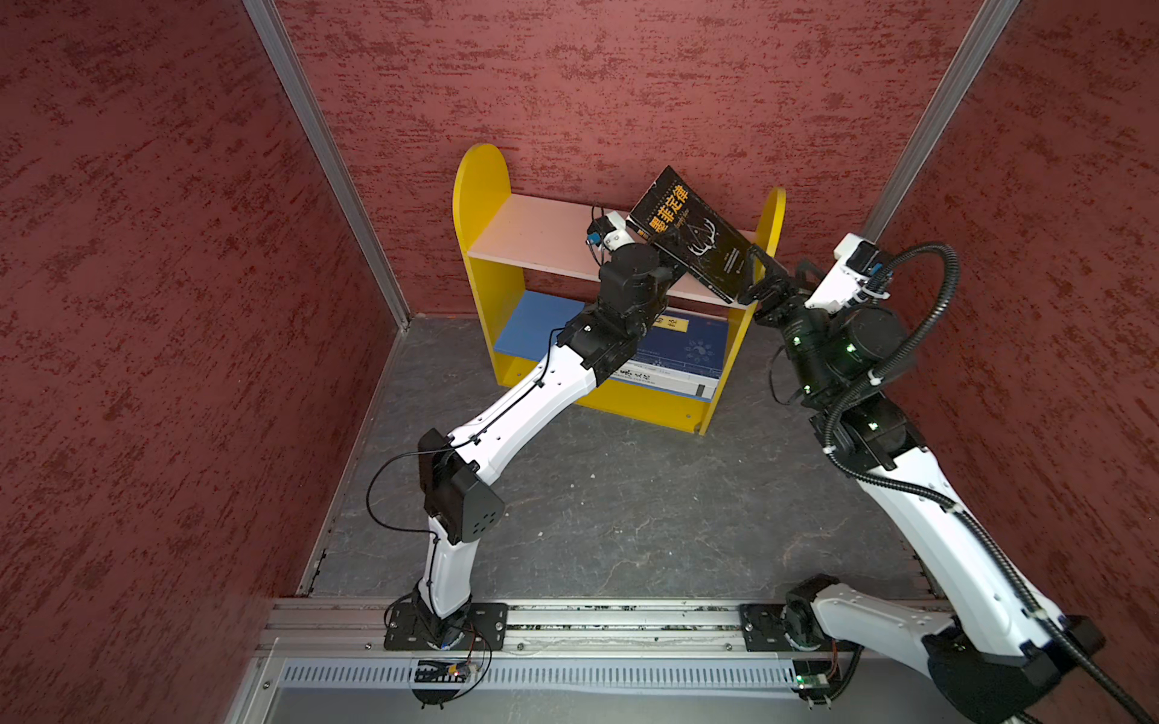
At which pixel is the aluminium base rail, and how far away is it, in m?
(620, 648), 0.743 m
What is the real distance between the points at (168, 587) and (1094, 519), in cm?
123.9
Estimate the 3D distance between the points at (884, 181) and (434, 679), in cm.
133.3
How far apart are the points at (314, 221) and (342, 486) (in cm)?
56.8
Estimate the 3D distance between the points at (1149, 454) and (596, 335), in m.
0.692
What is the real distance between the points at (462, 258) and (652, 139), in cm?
45.7
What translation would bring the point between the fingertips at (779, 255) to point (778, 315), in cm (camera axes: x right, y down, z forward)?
-2.4, 8.7, -5.2
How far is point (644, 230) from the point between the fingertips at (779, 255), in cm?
19.7
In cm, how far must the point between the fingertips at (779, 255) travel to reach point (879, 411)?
24.0
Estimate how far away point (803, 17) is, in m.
0.740
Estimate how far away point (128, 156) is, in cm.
52.8
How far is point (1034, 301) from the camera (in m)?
0.677
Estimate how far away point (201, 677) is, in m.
0.626
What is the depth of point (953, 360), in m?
0.823
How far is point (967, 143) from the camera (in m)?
0.805
